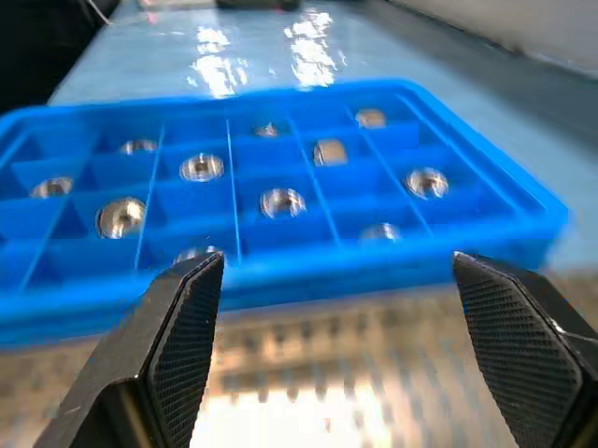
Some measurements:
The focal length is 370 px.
What's the camera's distance to the blue tray at (281, 271)? Report lengths in centimetres. Answer in a sentence. The distance between the lens and the blue tray at (281, 271) is 16.7 centimeters.
does the surface at (185, 308) sit further than 3 centimeters away from the lens
(Y/N) Y
Give an estimate of the distance between the blue tray at (281, 271) and the surface at (177, 217). Report lengths in centimetres. Answer in a sentence. In the real scene, the blue tray at (281, 271) and the surface at (177, 217) are separated by 12.5 centimeters, point to point.
Between the surface at (234, 245) and the surface at (177, 217), what's closest to the camera? Answer in a sentence. Between the surface at (234, 245) and the surface at (177, 217), the one closer to the camera is the surface at (234, 245).
